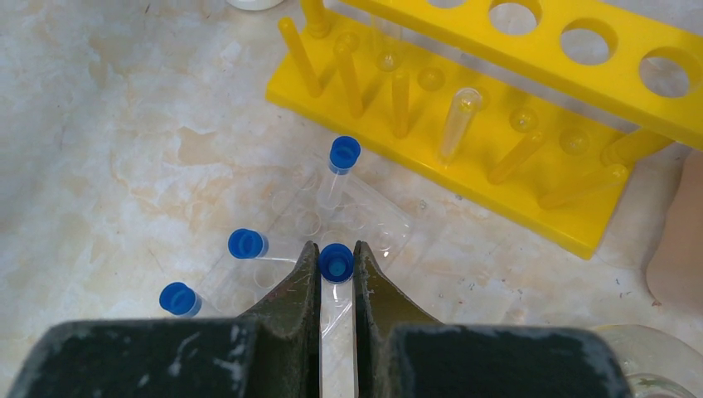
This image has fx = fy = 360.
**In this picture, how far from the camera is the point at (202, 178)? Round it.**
Roughly 25 centimetres from the viewpoint.

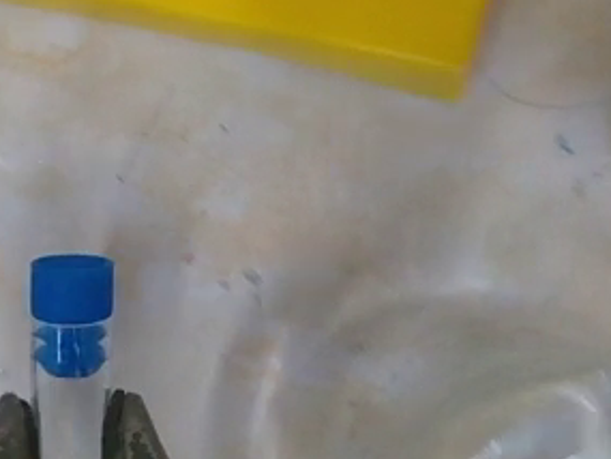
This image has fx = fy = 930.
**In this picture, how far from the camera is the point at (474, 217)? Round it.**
Roughly 17 centimetres from the viewpoint.

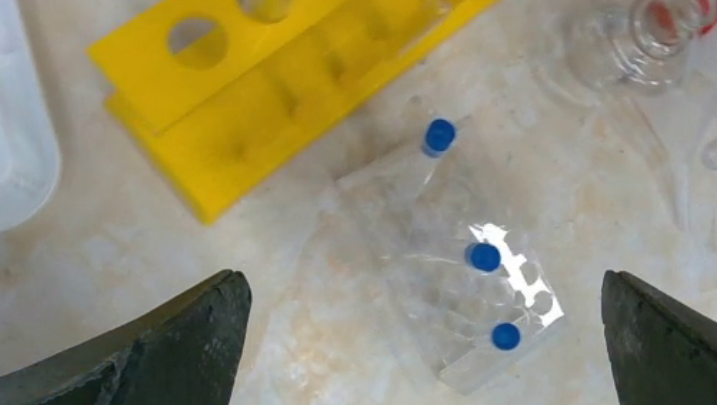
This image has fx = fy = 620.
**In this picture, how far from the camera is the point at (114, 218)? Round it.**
Roughly 32 centimetres from the viewpoint.

